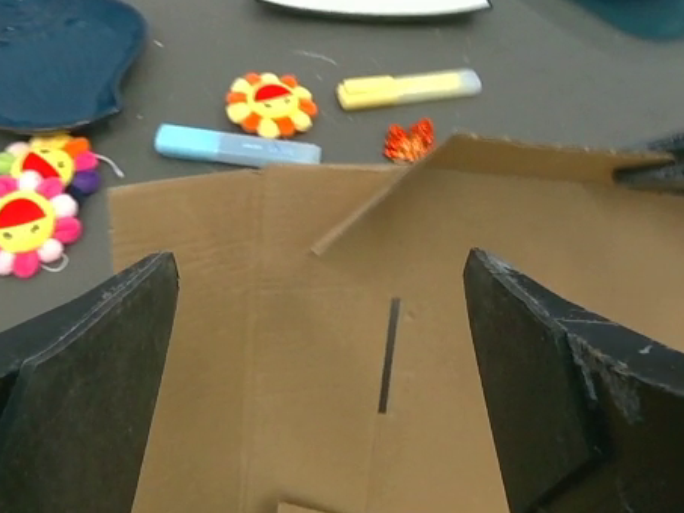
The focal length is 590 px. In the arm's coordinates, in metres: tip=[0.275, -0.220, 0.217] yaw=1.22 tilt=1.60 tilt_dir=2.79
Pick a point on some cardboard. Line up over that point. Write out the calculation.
Cardboard: pixel (298, 257)
Going straight down, the gripper lands at: (301, 460)
Gap right in the picture ≈ -0.005 m
Gap up in the picture ≈ 0.050 m
Picture right, in the arm's axes = (cos(yaw), sin(yaw)) = (cos(1.22), sin(1.22)) = (0.344, 0.939)
Picture up, in the arm's axes = (-sin(yaw), cos(yaw)) = (-0.939, 0.344)
Move = gap right × picture right + gap up × picture up = -0.005 × (0.344, 0.939) + 0.050 × (-0.939, 0.344) = (-0.049, 0.013) m
Goal = tip + move = (0.275, -0.220) + (-0.049, 0.013) = (0.226, -0.207) m
Distance to move = √((-0.049)² + 0.013²) = 0.051 m
Already lined up (within 0.02 m)? 0.051 ≥ 0.02, so no
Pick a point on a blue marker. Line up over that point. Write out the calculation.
Blue marker: pixel (183, 144)
Going straight down, the gripper lands at: (301, 460)
Gap right in the picture ≈ -0.088 m
Gap up in the picture ≈ 0.217 m
Picture right, in the arm's axes = (cos(yaw), sin(yaw)) = (cos(1.22), sin(1.22)) = (0.344, 0.939)
Picture up, in the arm's axes = (-sin(yaw), cos(yaw)) = (-0.939, 0.344)
Move = gap right × picture right + gap up × picture up = -0.088 × (0.344, 0.939) + 0.217 × (-0.939, 0.344) = (-0.234, -0.008) m
Goal = tip + move = (0.275, -0.220) + (-0.234, -0.008) = (0.041, -0.228) m
Distance to move = √((-0.234)² + (-0.008)²) = 0.234 m
Already lined up (within 0.02 m)? 0.234 ≥ 0.02, so no
